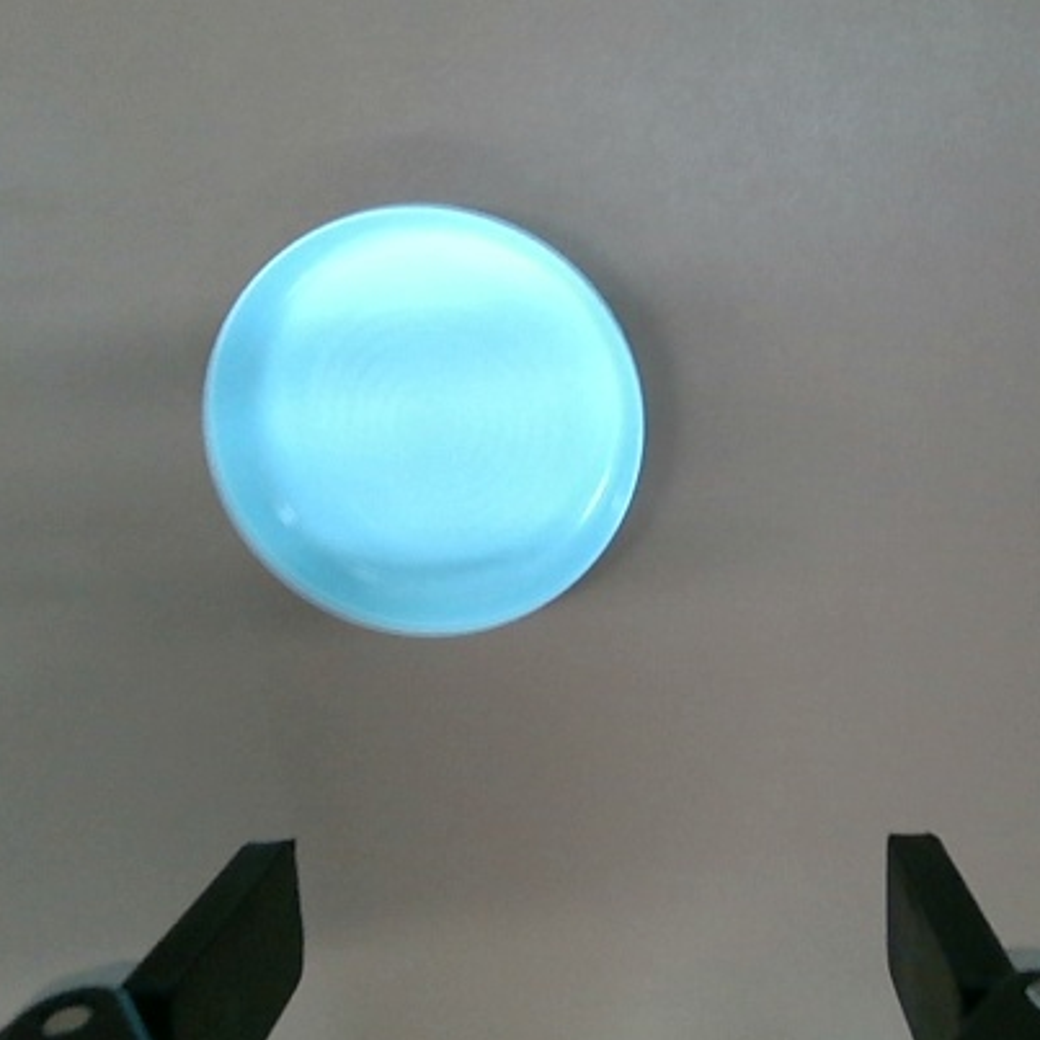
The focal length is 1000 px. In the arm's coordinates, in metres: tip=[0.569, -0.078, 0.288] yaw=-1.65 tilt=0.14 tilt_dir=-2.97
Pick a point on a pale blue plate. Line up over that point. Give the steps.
Pale blue plate: at (427, 390)
Spot straight below the gripper: (606, 466)
Error right in the picture ≈ -0.078 m
Error up in the picture ≈ 0.035 m
Picture right, in the arm's axes = (cos(yaw), sin(yaw)) = (cos(-1.65), sin(-1.65)) = (-0.079, -0.997)
Picture up, in the arm's axes = (-sin(yaw), cos(yaw)) = (0.997, -0.079)
Move = error right · picture right + error up · picture up = -0.078 · (-0.079, -0.997) + 0.035 · (0.997, -0.079) = (0.041, 0.075) m
New position = tip + move = (0.569, -0.078) + (0.041, 0.075) = (0.610, -0.003) m
Length of the move = √(0.041² + 0.075²) = 0.085 m
Lined up already (within 0.02 m)? 0.085 ≥ 0.02, so no
